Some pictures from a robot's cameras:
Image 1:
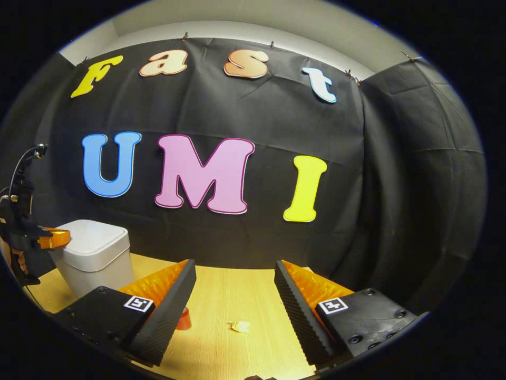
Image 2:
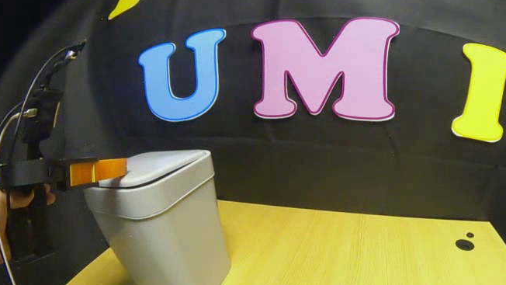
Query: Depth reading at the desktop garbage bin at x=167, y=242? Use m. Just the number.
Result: 0.342
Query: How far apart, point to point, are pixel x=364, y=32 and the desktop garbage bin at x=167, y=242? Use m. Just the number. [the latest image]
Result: 0.600
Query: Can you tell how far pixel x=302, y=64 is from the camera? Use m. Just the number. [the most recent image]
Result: 0.557
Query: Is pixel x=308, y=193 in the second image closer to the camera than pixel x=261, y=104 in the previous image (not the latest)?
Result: no
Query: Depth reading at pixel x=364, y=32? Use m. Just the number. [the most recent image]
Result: 0.477
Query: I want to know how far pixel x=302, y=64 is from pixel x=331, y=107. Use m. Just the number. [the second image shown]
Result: 0.141
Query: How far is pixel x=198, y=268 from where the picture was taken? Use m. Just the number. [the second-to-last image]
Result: 0.644
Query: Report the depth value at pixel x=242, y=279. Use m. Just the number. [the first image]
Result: 0.621
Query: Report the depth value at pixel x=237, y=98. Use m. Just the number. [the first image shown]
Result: 0.546
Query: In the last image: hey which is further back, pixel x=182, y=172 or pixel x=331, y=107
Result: pixel x=331, y=107
